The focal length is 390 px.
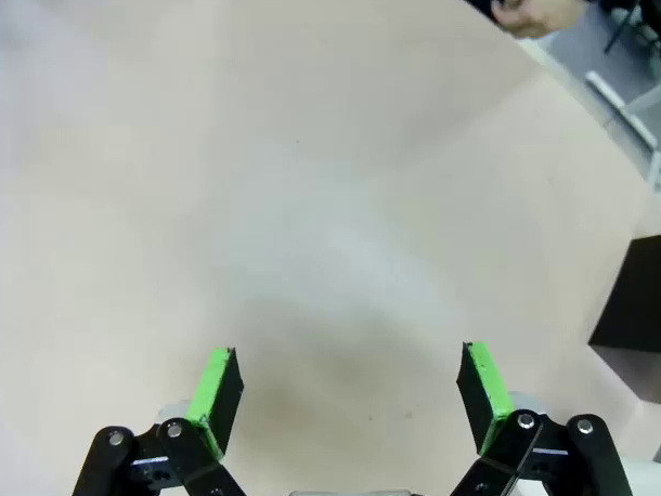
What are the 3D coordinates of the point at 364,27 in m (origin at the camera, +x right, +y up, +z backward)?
(0.026, 0.173, -0.276)

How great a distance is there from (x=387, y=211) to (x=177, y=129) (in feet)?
0.505

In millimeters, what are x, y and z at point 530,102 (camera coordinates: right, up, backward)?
(169, 124, -290)

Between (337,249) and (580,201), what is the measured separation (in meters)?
0.212

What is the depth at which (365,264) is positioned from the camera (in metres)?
0.255

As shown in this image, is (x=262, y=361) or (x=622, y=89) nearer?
(x=262, y=361)

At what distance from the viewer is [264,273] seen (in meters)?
0.246

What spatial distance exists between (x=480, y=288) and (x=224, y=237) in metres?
0.177

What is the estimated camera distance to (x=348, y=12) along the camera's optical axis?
0.906 ft

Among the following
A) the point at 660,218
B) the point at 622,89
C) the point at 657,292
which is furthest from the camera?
the point at 622,89

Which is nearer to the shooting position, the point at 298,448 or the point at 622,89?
the point at 298,448

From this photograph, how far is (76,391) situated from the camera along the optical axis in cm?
22.0

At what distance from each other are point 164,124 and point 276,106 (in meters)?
0.079

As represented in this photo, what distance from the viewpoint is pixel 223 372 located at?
119 mm

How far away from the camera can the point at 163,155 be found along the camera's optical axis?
0.806 ft

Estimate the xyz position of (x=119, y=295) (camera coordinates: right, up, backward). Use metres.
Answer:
(-0.138, -0.030, -0.232)

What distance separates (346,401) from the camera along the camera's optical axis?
0.244 meters

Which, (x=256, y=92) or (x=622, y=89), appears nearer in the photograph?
(x=256, y=92)

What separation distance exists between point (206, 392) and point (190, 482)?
1.44 inches

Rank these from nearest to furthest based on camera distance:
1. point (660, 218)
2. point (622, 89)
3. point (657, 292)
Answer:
point (657, 292) < point (660, 218) < point (622, 89)

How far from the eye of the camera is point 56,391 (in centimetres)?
21.8

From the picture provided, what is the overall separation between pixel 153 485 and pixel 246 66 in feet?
0.858

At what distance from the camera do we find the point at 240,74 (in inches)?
10.18
